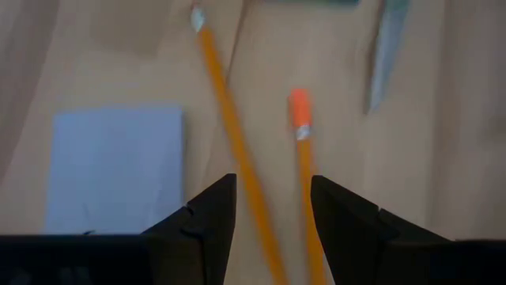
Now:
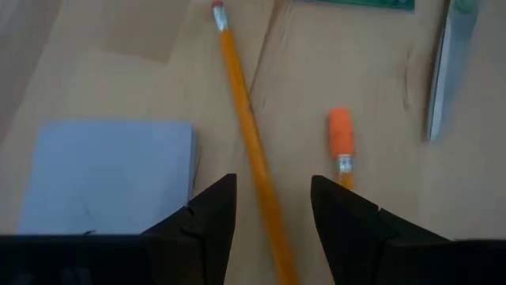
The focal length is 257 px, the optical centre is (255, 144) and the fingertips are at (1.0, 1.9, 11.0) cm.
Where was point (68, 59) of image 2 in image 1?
[71, 54]
